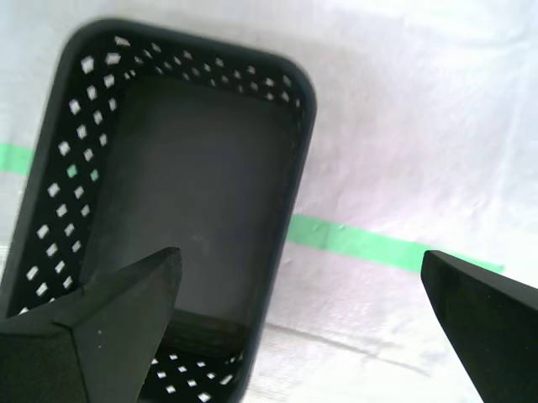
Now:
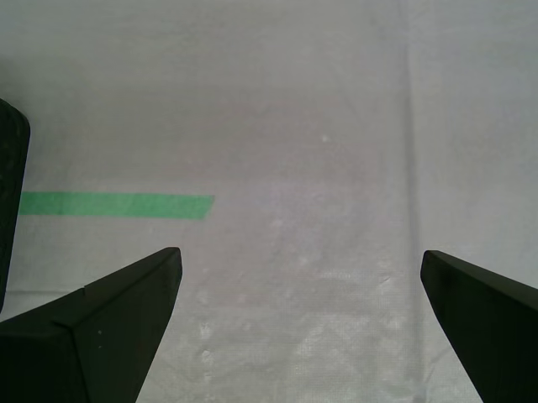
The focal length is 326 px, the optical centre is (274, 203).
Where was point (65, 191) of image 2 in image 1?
[332, 222]
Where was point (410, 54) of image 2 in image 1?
out of view
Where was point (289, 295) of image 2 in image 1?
out of view
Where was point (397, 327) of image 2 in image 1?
out of view
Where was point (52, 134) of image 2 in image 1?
[324, 149]
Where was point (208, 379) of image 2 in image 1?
out of view
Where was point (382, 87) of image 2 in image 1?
out of view
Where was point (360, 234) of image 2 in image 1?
out of view
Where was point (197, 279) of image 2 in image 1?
hidden
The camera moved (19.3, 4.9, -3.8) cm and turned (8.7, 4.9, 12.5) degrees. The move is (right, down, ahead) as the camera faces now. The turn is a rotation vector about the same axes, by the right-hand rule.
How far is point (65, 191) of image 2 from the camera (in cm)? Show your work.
In image 1: (332, 222)
Lens distortion: small
With the camera's turn undone = (332, 222) rotated by (-8.7, -4.9, -12.5) degrees = (313, 261)
Parallax in x = 313 − 65 = 248 px
Pixels from centre = 313 − 274 = 39 px
Depth = (focal length × move right − pixels from centre × move ahead) ÷ parallax = (326 × 19.3 − 39 × (-3.8)) ÷ 248 = (6291.8 − (-148.2)) ÷ 248 = 6440 ÷ 248 = 26.0 cm
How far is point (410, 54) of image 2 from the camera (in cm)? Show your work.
In image 1: out of view, so can't triangulate
Depth ≈ 28.8 cm
